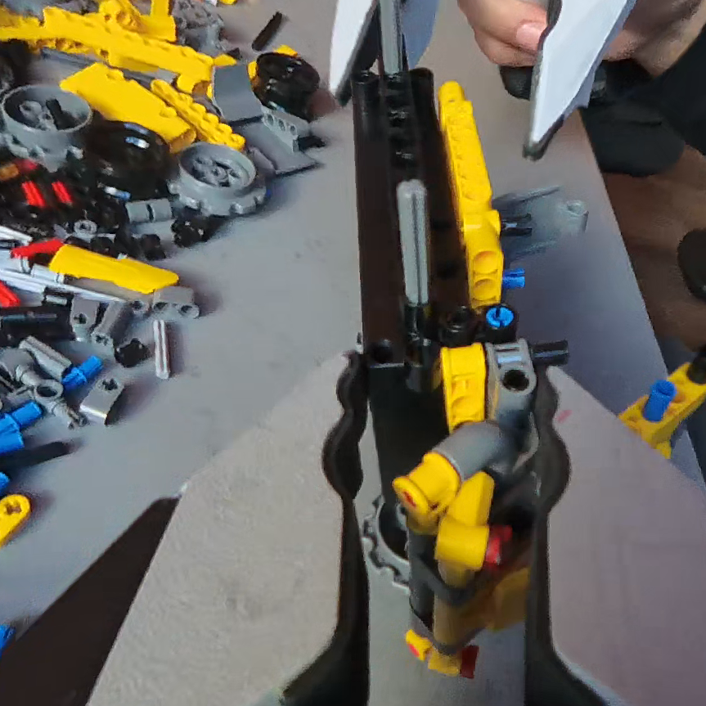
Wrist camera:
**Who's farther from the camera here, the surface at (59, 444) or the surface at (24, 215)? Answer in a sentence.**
Between the surface at (59, 444) and the surface at (24, 215), the greater distance from the camera belongs to the surface at (24, 215).

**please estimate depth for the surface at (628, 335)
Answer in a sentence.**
The surface at (628, 335) appears at a camera distance of 30.6 cm.

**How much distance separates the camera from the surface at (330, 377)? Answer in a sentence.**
Seen from the camera, the surface at (330, 377) lies at a depth of 12.3 cm.

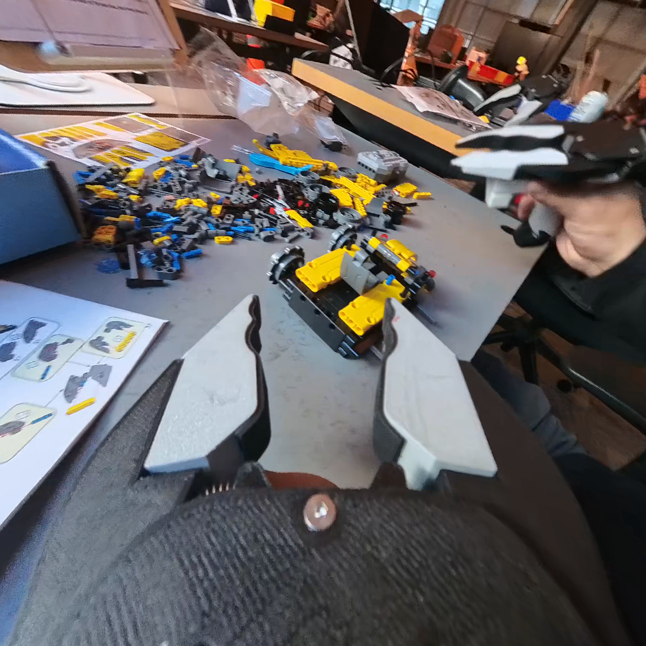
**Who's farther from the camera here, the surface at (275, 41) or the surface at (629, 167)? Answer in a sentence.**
Between the surface at (275, 41) and the surface at (629, 167), the greater distance from the camera belongs to the surface at (275, 41).

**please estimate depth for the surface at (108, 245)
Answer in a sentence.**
The surface at (108, 245) appears at a camera distance of 22.8 cm.

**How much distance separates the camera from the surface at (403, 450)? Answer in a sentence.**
Seen from the camera, the surface at (403, 450) lies at a depth of 6.7 cm.

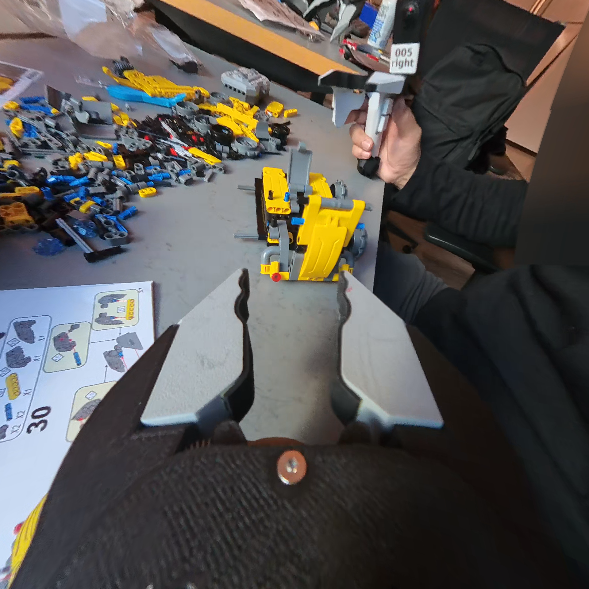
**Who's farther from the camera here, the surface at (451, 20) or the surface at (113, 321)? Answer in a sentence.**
Between the surface at (451, 20) and the surface at (113, 321), the greater distance from the camera belongs to the surface at (451, 20).

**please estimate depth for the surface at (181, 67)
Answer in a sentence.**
The surface at (181, 67) appears at a camera distance of 45.7 cm.

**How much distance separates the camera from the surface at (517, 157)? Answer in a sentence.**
Seen from the camera, the surface at (517, 157) lies at a depth of 427.4 cm.

